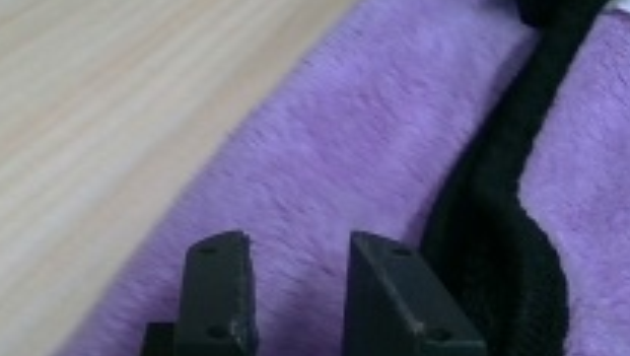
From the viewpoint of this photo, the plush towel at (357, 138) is 166 mm away.
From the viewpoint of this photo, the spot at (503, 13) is 204 mm away.
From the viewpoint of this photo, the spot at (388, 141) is 168 mm away.
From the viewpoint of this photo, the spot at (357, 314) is 98 mm away.
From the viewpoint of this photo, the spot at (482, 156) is 158 mm away.
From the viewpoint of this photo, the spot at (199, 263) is 92 mm away.
